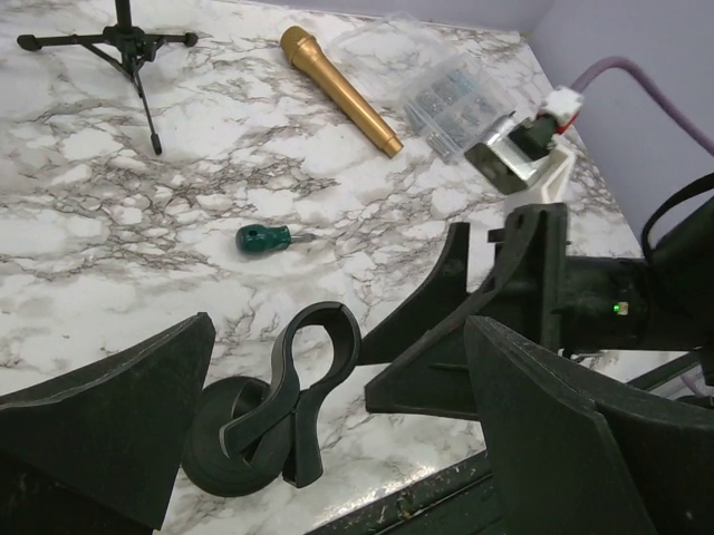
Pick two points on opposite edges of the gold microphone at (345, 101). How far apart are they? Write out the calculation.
Physical span ≈ 23.2 cm
Edge pixels: (286, 30), (392, 157)
Span in pixels = sqrt((392 - 286)^2 + (157 - 30)^2) = 165 px
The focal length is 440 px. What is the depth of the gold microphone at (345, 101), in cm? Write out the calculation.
Depth = focal length * physical span / span in pixels = 440 * 23.2 / 165 = 61.9 cm
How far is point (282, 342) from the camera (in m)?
0.237
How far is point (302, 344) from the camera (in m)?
0.484
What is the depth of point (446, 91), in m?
0.743
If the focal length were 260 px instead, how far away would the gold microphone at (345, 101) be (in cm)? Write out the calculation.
Depth = focal length * physical span / span in pixels = 260 * 23.2 / 165 = 36.6 cm
